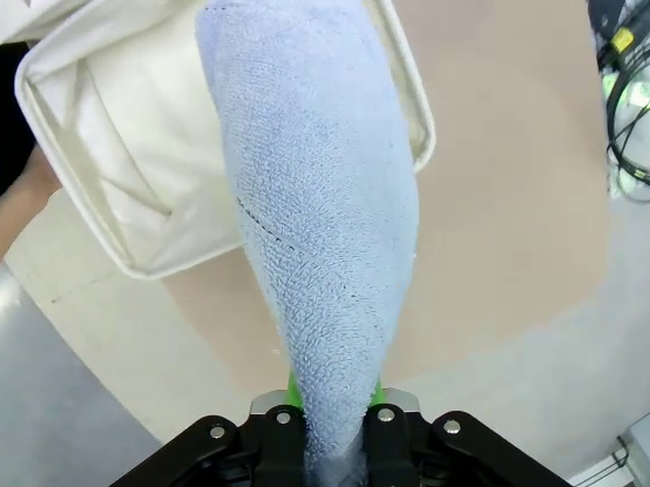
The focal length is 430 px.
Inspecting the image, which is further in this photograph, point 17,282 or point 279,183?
point 17,282

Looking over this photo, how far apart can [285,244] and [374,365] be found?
43 mm

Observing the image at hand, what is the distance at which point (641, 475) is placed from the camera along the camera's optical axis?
8.299 ft

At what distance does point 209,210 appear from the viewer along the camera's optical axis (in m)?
0.383

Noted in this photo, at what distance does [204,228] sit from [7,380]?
7.013 ft

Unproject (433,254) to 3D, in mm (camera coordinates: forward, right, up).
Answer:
(514, 134, -13)

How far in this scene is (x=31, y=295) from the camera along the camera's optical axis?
144.4cm

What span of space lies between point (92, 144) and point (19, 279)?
1.471 metres

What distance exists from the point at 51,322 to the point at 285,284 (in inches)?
73.17

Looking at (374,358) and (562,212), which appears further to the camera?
(562,212)

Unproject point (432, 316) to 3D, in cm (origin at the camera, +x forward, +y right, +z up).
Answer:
(56.3, 14.7, -9.9)

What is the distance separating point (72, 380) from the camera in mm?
1704

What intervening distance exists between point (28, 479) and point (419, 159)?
330.5 centimetres

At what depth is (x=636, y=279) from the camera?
1.821m

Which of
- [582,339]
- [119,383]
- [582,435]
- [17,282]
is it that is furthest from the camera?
[582,435]

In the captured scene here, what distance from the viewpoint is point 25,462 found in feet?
6.657

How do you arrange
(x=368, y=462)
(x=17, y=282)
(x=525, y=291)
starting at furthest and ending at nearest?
(x=17, y=282), (x=525, y=291), (x=368, y=462)

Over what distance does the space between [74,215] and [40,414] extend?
1319mm

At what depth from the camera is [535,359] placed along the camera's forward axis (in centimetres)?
197.8

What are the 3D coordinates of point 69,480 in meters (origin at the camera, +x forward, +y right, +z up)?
(2.136, -1.694, -1.556)

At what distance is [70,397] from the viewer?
5.765ft

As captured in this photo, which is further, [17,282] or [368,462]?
[17,282]

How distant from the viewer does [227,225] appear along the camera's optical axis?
35.5cm
